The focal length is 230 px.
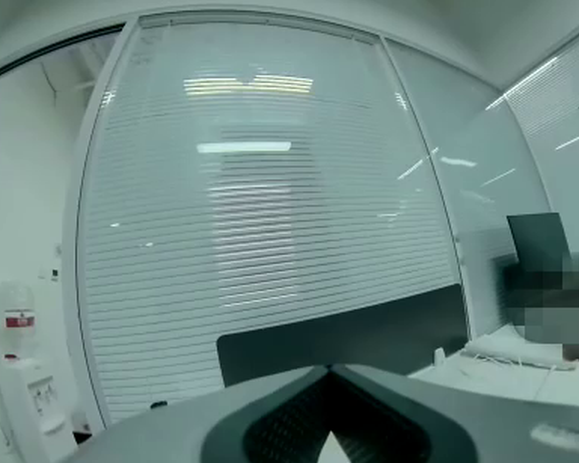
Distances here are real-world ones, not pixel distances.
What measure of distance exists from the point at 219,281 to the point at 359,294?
38.6 centimetres

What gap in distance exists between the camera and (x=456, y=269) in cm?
70.2

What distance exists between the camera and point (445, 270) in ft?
2.267

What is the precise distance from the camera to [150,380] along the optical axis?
467 mm

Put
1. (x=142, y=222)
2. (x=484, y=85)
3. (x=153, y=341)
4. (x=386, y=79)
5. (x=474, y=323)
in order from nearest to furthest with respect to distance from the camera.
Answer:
1. (x=153, y=341)
2. (x=142, y=222)
3. (x=474, y=323)
4. (x=386, y=79)
5. (x=484, y=85)

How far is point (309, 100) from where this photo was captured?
0.772m

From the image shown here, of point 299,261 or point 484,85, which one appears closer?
point 299,261

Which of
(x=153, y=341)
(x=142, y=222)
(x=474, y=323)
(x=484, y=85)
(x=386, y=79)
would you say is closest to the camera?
(x=153, y=341)

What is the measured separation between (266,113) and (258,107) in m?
0.035

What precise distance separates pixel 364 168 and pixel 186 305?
0.674m

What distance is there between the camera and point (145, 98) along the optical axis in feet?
2.194

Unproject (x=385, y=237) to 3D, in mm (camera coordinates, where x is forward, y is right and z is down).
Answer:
(679, 301, 16)

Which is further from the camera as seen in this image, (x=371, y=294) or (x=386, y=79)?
(x=386, y=79)

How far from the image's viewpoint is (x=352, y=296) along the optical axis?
609 mm

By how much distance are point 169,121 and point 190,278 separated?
1.600 feet

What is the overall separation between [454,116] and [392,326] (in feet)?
3.643

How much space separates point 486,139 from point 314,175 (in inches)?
44.02

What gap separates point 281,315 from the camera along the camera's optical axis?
0.563 meters

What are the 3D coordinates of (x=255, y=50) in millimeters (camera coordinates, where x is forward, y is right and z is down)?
(805, -153, -725)

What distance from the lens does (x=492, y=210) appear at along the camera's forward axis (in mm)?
834

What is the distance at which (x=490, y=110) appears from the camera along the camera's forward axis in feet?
3.583

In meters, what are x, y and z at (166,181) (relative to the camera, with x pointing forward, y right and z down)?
(0.608, -0.342, -0.141)

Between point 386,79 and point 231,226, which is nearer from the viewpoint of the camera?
point 231,226
